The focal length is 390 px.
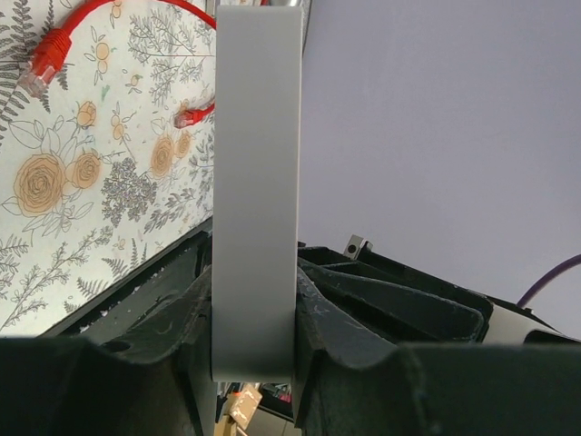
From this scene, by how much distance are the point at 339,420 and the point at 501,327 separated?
190 millimetres

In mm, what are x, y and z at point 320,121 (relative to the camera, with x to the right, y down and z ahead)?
(62, -205, 840)

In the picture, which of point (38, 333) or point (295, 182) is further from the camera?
point (38, 333)

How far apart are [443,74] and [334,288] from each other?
2.261 feet

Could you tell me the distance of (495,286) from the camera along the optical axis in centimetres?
86.7

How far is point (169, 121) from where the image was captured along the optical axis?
36.4 cm

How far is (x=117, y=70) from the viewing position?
27.5cm

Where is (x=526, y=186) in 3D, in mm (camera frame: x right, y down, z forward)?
(453, -60, 790)

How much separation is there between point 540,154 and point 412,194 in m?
0.236

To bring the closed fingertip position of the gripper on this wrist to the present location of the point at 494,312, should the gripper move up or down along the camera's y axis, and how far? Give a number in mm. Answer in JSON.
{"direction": "down", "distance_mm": 32}

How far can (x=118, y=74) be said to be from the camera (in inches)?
10.86

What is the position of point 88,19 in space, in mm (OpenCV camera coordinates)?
(-127, -125, 235)

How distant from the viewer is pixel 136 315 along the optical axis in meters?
0.403

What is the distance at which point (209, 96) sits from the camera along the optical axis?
43.6 centimetres

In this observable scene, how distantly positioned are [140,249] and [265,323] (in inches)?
12.08

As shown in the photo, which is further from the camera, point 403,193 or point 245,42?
point 403,193

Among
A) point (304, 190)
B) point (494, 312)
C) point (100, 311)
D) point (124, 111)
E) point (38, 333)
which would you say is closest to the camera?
point (494, 312)

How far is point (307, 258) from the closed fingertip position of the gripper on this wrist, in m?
0.098

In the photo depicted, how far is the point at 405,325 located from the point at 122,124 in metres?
0.247

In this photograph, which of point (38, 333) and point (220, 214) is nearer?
point (220, 214)

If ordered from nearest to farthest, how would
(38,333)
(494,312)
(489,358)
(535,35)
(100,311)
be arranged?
1. (489,358)
2. (494,312)
3. (38,333)
4. (100,311)
5. (535,35)

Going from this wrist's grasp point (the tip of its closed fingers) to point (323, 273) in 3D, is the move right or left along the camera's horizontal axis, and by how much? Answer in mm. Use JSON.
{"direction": "right", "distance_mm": 31}

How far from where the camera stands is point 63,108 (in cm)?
23.3

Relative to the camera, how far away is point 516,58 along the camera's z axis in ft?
2.389

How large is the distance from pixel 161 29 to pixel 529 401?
13.82 inches

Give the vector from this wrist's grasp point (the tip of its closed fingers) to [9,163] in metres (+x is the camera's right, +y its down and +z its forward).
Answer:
(-0.144, -0.051, 0.058)

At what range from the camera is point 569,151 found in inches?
29.67
